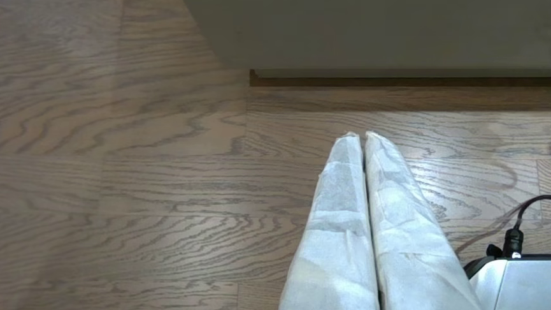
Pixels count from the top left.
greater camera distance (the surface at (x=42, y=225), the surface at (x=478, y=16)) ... surface at (x=42, y=225)
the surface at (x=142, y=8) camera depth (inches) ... 39.3
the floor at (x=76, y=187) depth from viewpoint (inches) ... 35.8
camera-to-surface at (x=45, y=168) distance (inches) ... 36.5
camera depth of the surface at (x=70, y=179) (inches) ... 36.0
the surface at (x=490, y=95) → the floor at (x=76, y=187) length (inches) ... 35.5
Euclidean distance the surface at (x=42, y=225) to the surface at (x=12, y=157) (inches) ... 6.6
